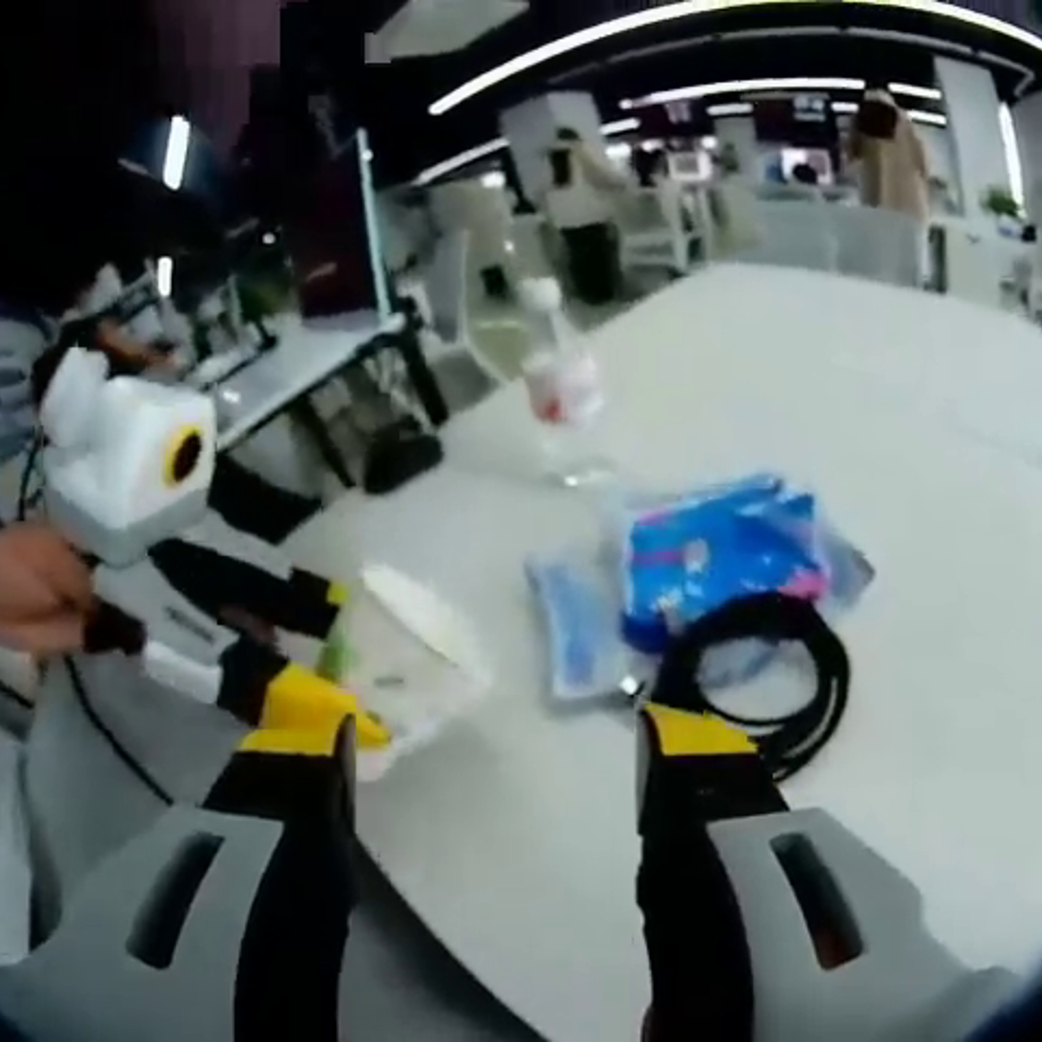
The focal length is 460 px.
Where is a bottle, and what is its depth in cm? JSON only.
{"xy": [563, 391], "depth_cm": 33.9}
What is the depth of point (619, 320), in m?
0.72
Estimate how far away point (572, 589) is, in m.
0.29
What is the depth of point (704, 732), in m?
0.08
